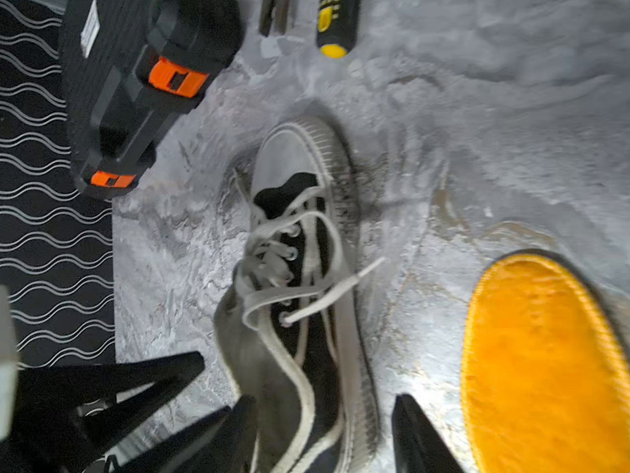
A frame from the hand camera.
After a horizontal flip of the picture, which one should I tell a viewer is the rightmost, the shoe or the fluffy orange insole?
the shoe
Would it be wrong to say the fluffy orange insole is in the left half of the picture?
yes
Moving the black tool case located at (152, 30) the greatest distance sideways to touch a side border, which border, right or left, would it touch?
right
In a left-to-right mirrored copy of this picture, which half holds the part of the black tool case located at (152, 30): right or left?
right
